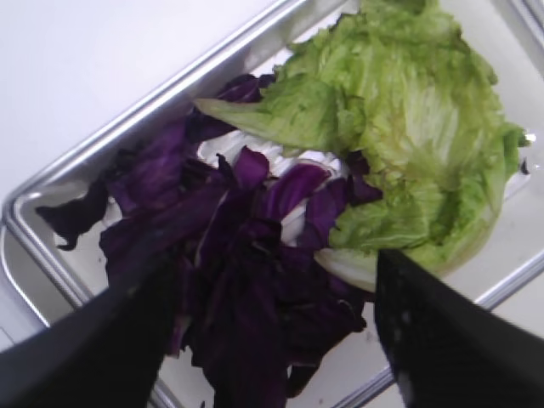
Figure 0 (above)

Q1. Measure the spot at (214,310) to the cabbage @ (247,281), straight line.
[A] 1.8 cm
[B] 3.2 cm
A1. A

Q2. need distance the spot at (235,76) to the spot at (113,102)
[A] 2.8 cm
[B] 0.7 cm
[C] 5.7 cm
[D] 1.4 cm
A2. C

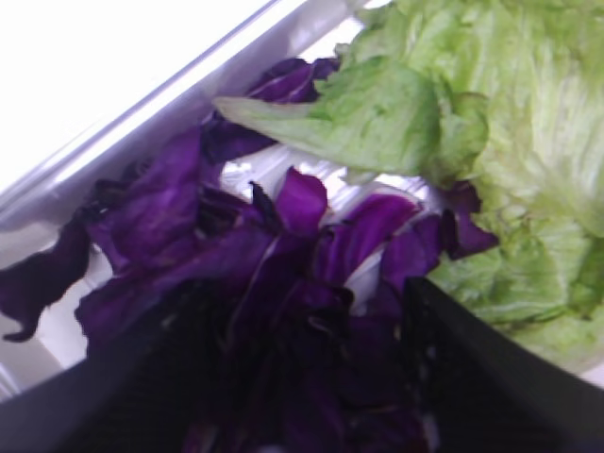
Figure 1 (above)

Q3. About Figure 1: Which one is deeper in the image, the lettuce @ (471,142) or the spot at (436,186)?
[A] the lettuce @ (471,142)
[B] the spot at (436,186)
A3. B

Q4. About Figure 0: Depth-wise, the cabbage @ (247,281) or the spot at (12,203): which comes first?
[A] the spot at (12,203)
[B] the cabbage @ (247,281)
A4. A

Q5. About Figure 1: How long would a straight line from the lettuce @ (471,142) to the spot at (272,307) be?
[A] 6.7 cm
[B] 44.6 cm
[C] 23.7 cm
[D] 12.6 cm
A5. A

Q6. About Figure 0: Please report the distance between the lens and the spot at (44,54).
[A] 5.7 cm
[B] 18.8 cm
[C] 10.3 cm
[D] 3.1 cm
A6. B

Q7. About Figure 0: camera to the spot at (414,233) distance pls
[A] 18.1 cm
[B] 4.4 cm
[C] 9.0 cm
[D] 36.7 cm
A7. A

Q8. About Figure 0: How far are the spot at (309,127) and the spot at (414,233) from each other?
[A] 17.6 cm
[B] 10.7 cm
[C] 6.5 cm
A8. C

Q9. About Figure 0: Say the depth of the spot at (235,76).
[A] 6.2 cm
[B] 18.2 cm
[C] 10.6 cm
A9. B

